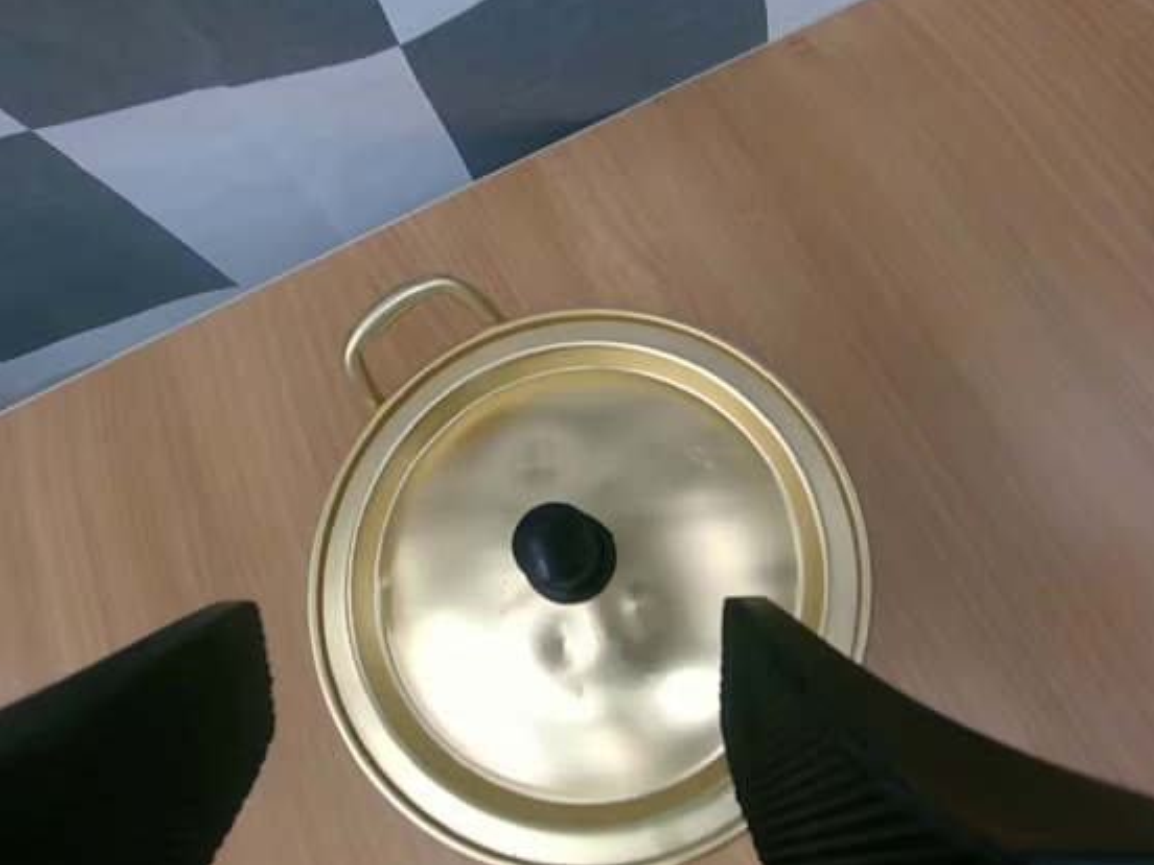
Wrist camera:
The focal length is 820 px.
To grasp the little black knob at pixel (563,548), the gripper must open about 3 centimeters.
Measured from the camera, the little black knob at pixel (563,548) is 22 centimeters away.
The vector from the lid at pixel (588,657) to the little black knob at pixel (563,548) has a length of 3 centimeters.
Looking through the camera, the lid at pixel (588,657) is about 23 centimeters away.
